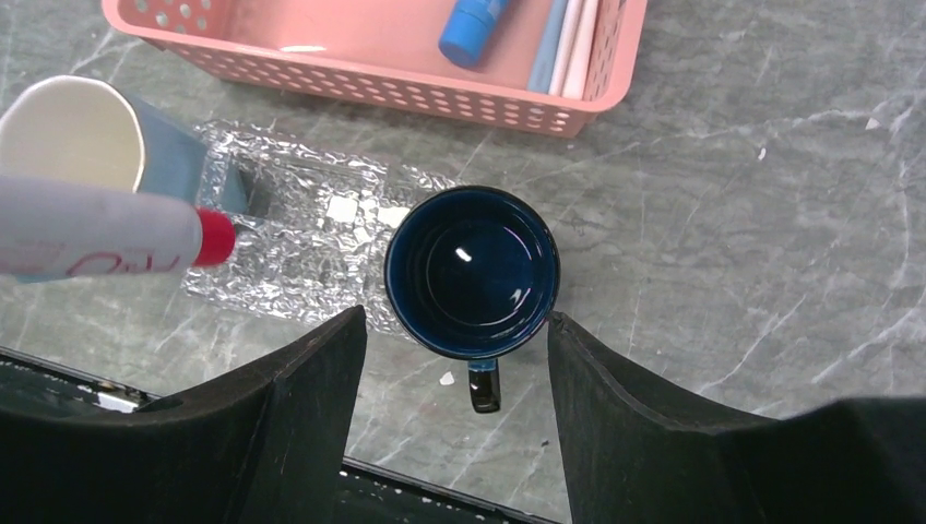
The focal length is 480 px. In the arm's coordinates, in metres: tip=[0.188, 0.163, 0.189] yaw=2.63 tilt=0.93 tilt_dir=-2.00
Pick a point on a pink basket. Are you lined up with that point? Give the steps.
Pink basket: pixel (332, 32)
Going straight down, the gripper lands at: (490, 302)
Error right in the image ≈ -0.115 m
Error up in the image ≈ 0.194 m
Image right, in the arm's axes = (cos(yaw), sin(yaw)) = (cos(2.63), sin(2.63)) = (-0.872, 0.490)
Image up, in the arm's axes = (-sin(yaw), cos(yaw)) = (-0.490, -0.872)
Move = error right · image right + error up · image up = -0.115 · (-0.872, 0.490) + 0.194 · (-0.490, -0.872) = (0.005, -0.226) m
Target = tip + move = (0.188, 0.163) + (0.005, -0.226) = (0.193, -0.063) m
Length of the move = √(0.005² + (-0.226)²) = 0.226 m
Lined up (within 0.02 m)? 0.226 ≥ 0.02, so no
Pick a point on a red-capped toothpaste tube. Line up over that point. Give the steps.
Red-capped toothpaste tube: pixel (79, 229)
Going straight down, the gripper lands at: (490, 302)
Error right in the image ≈ -0.119 m
Error up in the image ≈ 0.028 m
Image right, in the arm's axes = (cos(yaw), sin(yaw)) = (cos(2.63), sin(2.63)) = (-0.872, 0.490)
Image up, in the arm's axes = (-sin(yaw), cos(yaw)) = (-0.490, -0.872)
Move = error right · image right + error up · image up = -0.119 · (-0.872, 0.490) + 0.028 · (-0.490, -0.872) = (0.090, -0.083) m
Target = tip + move = (0.188, 0.163) + (0.090, -0.083) = (0.278, 0.080) m
Length of the move = √(0.090² + (-0.083)²) = 0.122 m
Already lined up (within 0.02 m)? 0.122 ≥ 0.02, so no
